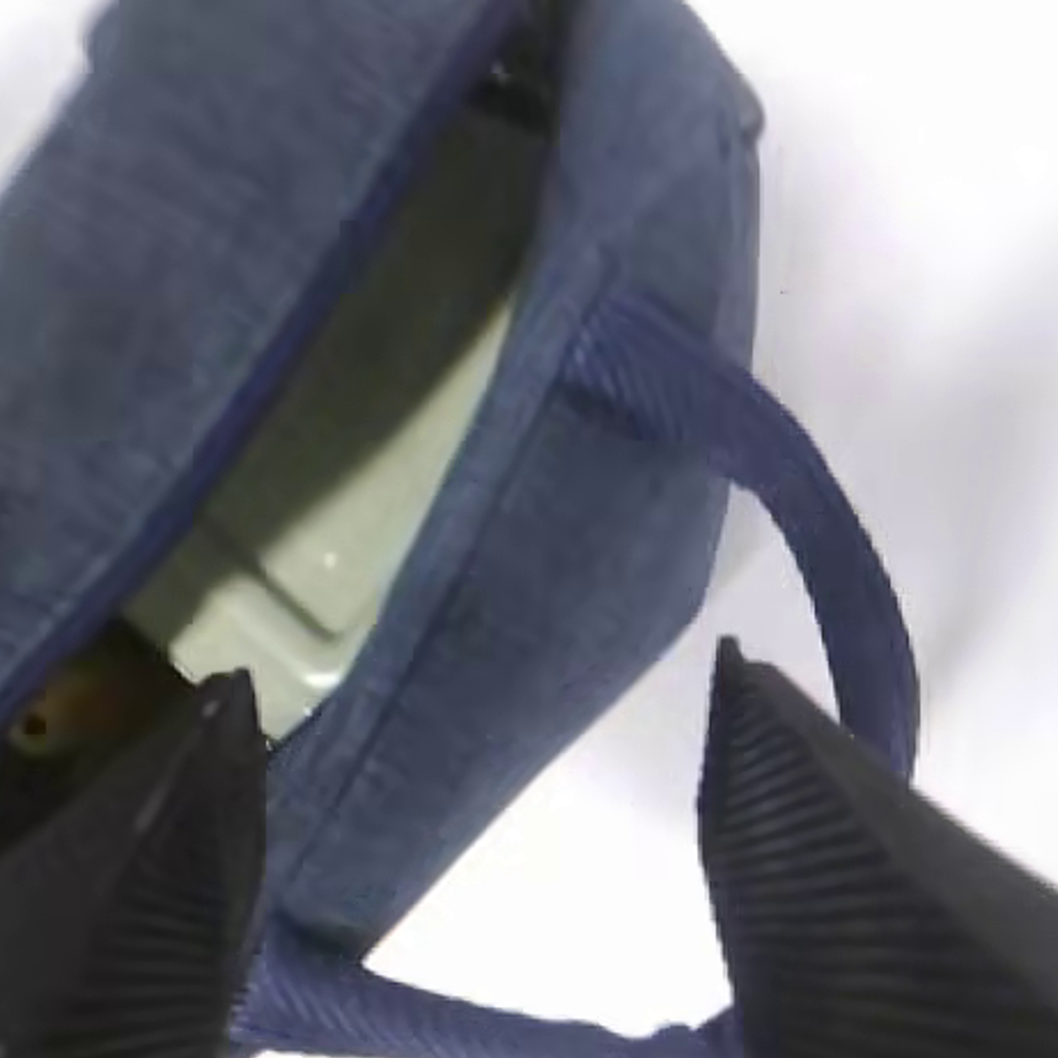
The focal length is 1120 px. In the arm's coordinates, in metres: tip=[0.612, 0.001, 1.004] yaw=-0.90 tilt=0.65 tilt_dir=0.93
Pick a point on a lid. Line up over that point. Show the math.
Lid: pixel (361, 517)
Spot straight below the gripper: (607, 740)
Gap right in the picture ≈ -0.042 m
Gap up in the picture ≈ 0.046 m
Picture right, in the arm's axes = (cos(yaw), sin(yaw)) = (cos(-0.90), sin(-0.90)) = (0.622, -0.783)
Picture up, in the arm's axes = (-sin(yaw), cos(yaw)) = (0.783, 0.622)
Move = gap right · picture right + gap up · picture up = -0.042 · (0.622, -0.783) + 0.046 · (0.783, 0.622) = (0.010, 0.061) m
Target = tip + move = (0.612, 0.001) + (0.010, 0.061) = (0.622, 0.062) m
Distance to move = √(0.010² + 0.061²) = 0.062 m
Lined up already (within 0.02 m)? 0.062 ≥ 0.02, so no
